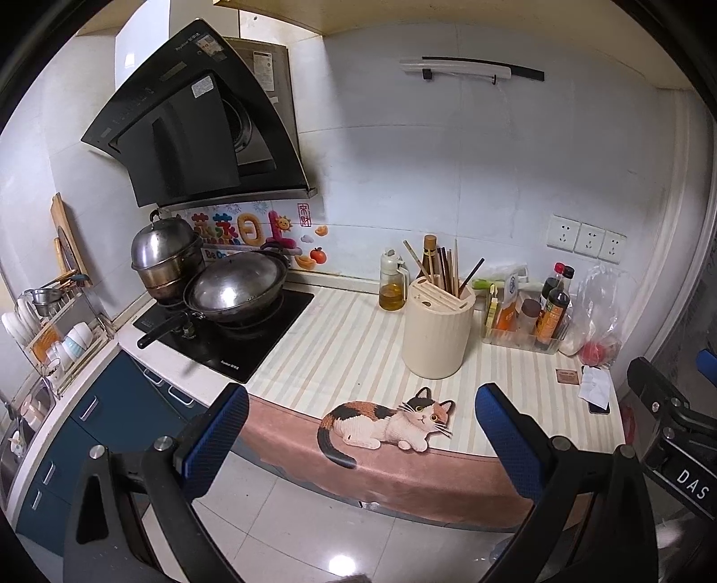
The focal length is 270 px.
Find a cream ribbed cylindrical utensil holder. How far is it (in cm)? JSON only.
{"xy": [439, 320], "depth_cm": 53.4}
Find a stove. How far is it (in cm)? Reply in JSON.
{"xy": [235, 353], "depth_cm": 75.2}
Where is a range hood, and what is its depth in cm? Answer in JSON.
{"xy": [192, 126], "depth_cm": 50.9}
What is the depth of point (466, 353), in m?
0.695
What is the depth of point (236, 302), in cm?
70.6
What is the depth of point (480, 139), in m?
0.536
